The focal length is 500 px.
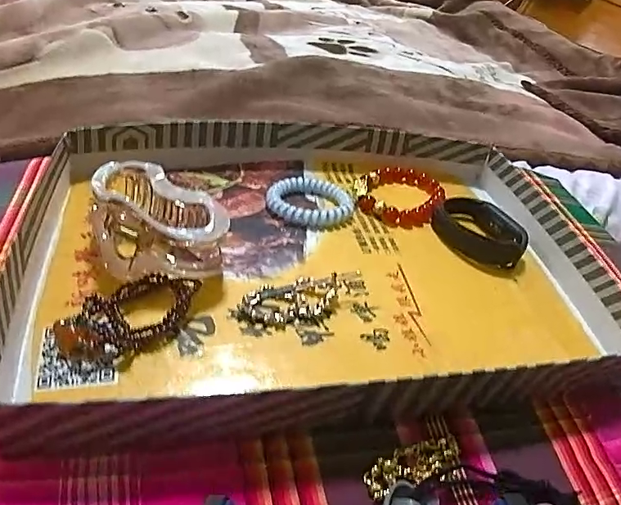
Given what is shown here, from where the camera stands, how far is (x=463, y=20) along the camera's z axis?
141.1 cm

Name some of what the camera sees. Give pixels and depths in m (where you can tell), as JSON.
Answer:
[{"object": "brown blanket", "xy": [227, 46], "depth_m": 0.793}, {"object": "black band", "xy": [477, 232]}, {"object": "red bead bracelet", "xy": [403, 191]}, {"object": "blue coil tie", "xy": [309, 201]}, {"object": "gold chain", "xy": [411, 459]}, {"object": "yellow floor", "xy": [456, 324], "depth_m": 0.255}]

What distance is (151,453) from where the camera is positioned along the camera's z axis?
0.175m

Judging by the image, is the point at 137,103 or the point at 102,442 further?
the point at 137,103

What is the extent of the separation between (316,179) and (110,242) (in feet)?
0.483

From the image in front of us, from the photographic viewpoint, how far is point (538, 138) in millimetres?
739

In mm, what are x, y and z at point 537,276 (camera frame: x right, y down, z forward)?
(150, 11, 311)

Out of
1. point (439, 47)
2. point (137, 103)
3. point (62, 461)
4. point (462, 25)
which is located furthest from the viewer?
point (462, 25)

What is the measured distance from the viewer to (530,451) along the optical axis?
0.650 ft

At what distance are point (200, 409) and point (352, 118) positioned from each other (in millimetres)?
501

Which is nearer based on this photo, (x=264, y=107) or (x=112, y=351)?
(x=112, y=351)

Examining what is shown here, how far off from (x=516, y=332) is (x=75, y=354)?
0.227 m

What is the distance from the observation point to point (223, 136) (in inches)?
13.77

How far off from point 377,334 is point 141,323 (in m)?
0.113

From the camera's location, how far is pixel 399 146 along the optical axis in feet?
1.254

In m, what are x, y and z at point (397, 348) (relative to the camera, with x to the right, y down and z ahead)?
(0.041, 0.045, 0.235)

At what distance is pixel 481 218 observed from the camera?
13.39 inches

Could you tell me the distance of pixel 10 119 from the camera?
0.488 metres
